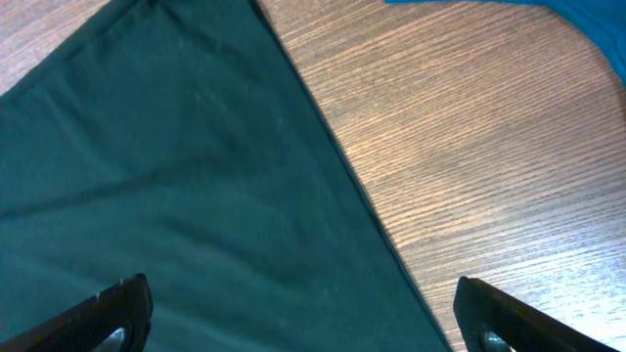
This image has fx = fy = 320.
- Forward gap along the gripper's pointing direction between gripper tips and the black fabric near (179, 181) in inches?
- About 6.1 inches along the axis.
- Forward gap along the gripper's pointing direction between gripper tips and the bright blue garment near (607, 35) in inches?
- About 5.0 inches along the axis.
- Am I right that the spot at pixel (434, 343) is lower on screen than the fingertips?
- Yes.
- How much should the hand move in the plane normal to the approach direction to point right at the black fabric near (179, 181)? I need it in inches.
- You'd move 4.1 inches left and 1.5 inches down.
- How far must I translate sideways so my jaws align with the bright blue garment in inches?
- About 6.7 inches right.
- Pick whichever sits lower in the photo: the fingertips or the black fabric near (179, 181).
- In the photo, the fingertips appear lower than the black fabric near (179, 181).
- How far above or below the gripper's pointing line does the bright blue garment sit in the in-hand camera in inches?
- 2.7 inches up relative to the gripper axis.
